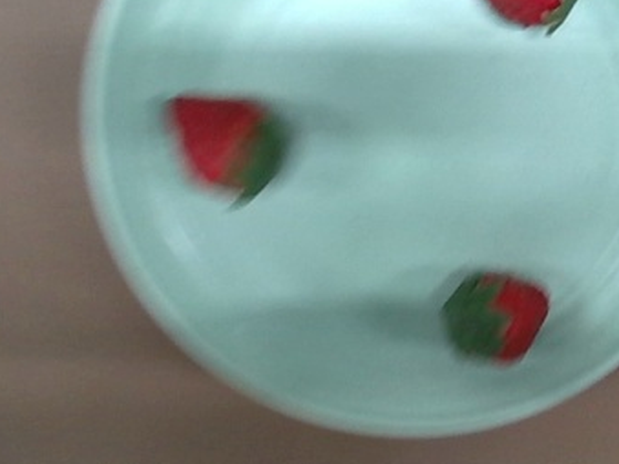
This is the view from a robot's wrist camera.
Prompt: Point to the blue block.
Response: This image doesn't seem to have a blue block in it.

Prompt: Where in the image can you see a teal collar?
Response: This photo doesn't show any teal collar.

